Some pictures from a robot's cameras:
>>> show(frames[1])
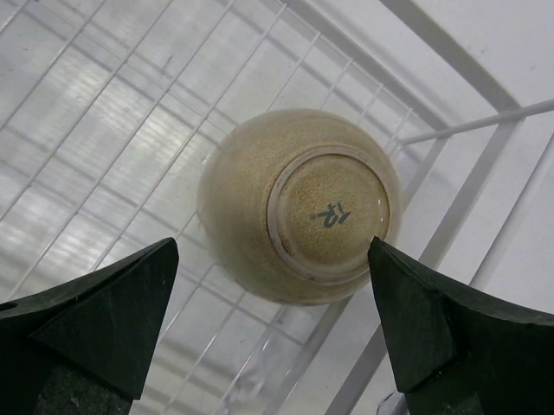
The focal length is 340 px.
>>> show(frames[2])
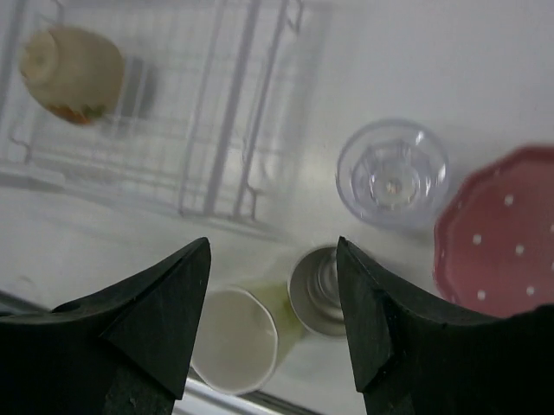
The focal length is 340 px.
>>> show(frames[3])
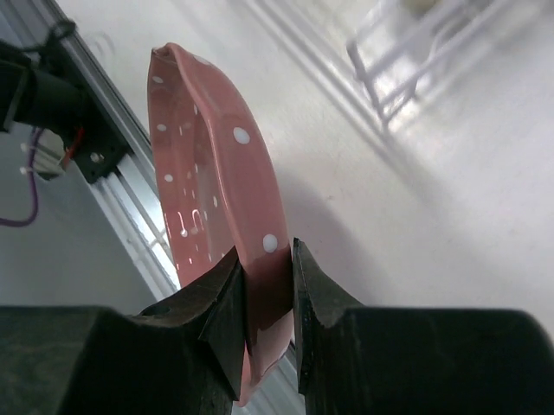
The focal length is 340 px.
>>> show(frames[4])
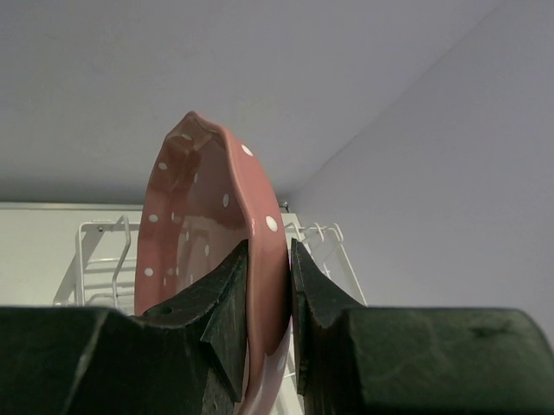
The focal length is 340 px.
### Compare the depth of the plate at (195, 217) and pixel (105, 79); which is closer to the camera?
the plate at (195, 217)

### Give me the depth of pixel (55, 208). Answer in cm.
50.6 cm

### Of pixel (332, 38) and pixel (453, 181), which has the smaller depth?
pixel (332, 38)

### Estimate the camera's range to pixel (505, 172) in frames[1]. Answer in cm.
30.6 cm

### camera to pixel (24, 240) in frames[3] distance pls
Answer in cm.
46.1 cm

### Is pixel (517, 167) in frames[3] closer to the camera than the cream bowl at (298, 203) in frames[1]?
nope

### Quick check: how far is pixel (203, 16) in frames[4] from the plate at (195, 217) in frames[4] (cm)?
24.5 cm

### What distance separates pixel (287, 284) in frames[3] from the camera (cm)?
9.4 cm

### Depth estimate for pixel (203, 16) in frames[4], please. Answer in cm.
35.8 cm

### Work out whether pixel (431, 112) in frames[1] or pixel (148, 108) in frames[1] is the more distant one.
pixel (431, 112) in frames[1]

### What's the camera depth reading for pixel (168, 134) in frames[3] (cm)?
24.3 cm

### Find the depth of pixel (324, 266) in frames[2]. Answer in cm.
32.5 cm

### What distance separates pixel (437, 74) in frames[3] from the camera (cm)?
26.9 cm

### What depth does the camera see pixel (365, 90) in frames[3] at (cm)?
29.0 cm

